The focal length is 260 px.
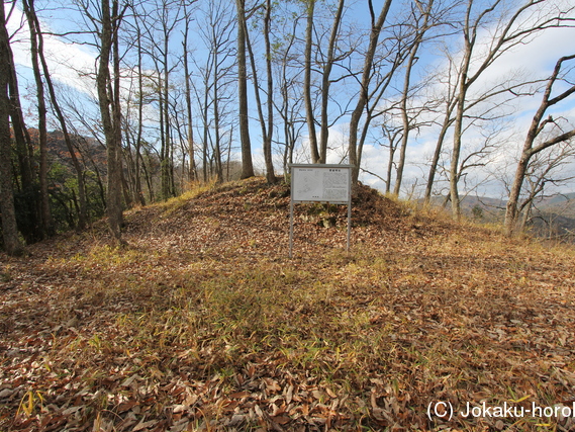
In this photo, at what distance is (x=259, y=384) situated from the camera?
221 centimetres

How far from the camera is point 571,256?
6.03 m

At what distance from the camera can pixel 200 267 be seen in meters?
5.23

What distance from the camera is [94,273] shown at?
4.98 meters

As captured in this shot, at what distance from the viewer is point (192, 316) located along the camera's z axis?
315 cm

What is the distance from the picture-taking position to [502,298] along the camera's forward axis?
376 cm

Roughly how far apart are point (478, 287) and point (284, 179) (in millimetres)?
6979

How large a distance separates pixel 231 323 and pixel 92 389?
130 centimetres

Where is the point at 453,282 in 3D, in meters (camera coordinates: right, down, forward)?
(2.83, 1.13, 4.35)

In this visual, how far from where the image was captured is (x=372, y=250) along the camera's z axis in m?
6.31

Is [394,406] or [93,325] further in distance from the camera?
[93,325]

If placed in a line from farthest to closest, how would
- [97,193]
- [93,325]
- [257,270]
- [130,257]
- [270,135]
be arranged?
[97,193] → [270,135] → [130,257] → [257,270] → [93,325]

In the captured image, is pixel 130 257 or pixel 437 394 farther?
pixel 130 257

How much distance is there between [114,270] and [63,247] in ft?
12.8

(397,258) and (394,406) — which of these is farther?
(397,258)

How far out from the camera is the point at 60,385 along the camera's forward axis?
2.21 metres

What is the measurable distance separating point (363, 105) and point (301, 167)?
4.10 meters

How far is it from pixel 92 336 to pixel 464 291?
503 cm

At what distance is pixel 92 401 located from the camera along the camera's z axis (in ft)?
6.72

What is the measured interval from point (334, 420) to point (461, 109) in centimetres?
1261

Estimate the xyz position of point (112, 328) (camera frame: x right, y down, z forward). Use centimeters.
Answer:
(-203, 130, 306)

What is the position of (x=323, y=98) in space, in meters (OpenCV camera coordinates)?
(1.27, -4.06, 8.94)

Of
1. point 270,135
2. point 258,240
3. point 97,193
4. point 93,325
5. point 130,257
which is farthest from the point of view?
point 97,193
